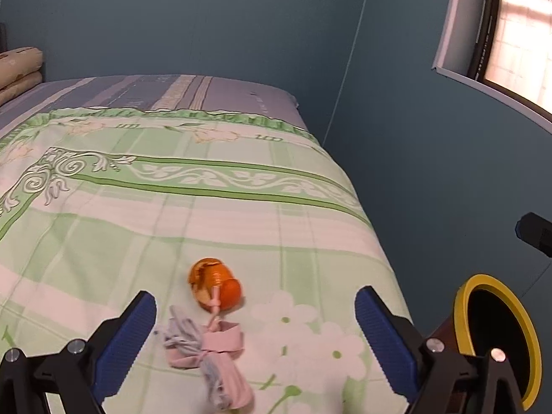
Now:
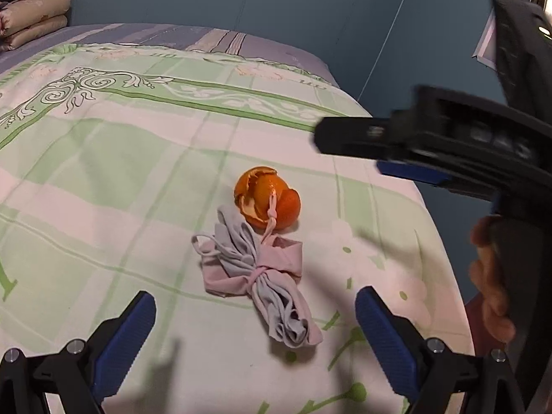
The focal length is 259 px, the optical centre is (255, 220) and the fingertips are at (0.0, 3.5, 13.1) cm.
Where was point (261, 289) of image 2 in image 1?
[204, 367]
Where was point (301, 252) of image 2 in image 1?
[240, 331]
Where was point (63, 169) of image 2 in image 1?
[52, 267]
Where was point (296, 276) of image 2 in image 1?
[235, 351]
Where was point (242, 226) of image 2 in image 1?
[188, 321]
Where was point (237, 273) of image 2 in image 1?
[189, 354]
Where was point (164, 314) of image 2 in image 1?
[142, 384]
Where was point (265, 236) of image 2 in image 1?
[211, 321]
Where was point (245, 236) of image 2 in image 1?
[190, 328]
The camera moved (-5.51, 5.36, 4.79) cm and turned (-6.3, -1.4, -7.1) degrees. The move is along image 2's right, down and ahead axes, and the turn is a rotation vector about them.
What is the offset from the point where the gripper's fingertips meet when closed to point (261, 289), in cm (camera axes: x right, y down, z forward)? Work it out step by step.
Same point in image 1: (204, 367)
Lens distortion: too large to triangulate
Depth by eye ≈ 15.3 cm
Right of the camera = (x - centre x) * depth / focal length = (261 - 255) * 15.3 / 259 = 0.4 cm
Down from the camera = (y - centre y) * depth / focal length = (289 - 220) * 15.3 / 259 = 4.1 cm
From the fingertips = (right, down, depth) - fingertips = (0.4, 4.1, 15.3) - (0.0, 3.5, 13.1) = (0.4, 0.6, 2.2) cm
Is that point where the fingertips would close? no
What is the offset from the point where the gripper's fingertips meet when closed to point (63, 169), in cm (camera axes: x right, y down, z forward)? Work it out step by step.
Same point in image 1: (52, 267)
Lens distortion: too large to triangulate
Depth by eye ≈ 21.2 cm
Right of the camera ≈ -20.2 cm
Down from the camera ≈ -5.4 cm
From the fingertips = (right, down, depth) - fingertips = (-20.2, -5.4, 21.2) - (0.0, 3.5, 13.1) = (-20.2, -8.9, 8.1) cm
Is that point where the fingertips would close? no
